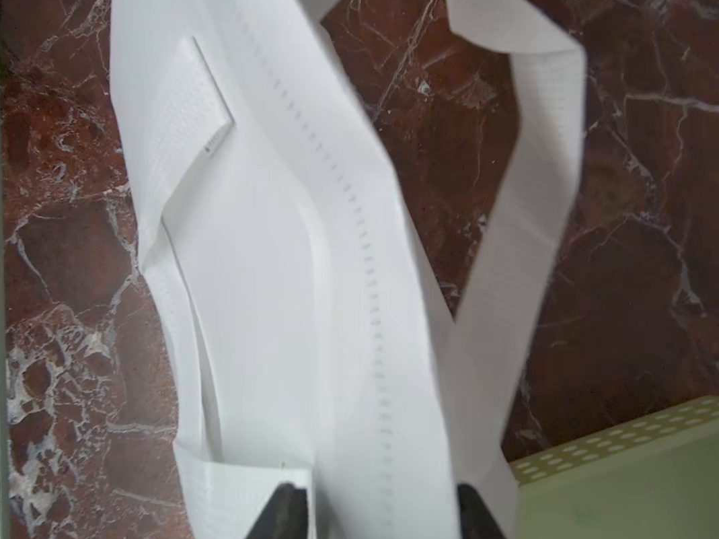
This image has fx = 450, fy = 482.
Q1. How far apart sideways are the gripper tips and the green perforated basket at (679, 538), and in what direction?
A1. right: 18.9cm

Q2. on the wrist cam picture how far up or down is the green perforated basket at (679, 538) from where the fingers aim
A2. down: 18.9cm

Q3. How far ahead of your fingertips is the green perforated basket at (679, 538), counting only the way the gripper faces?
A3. roughly 11.3cm

